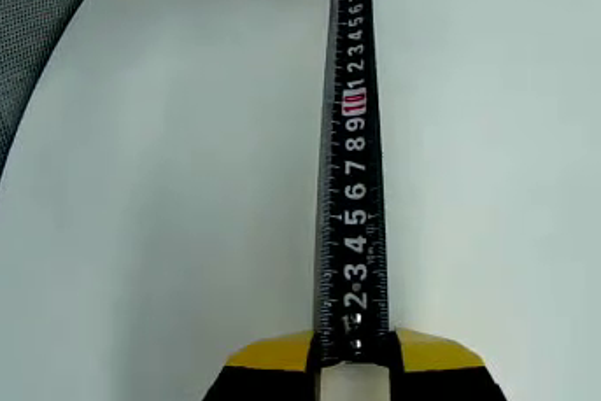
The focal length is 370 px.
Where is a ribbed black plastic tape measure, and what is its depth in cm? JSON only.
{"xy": [353, 307], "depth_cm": 11.5}
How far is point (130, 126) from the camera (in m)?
0.174
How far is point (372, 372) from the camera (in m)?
0.118
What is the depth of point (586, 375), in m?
0.110
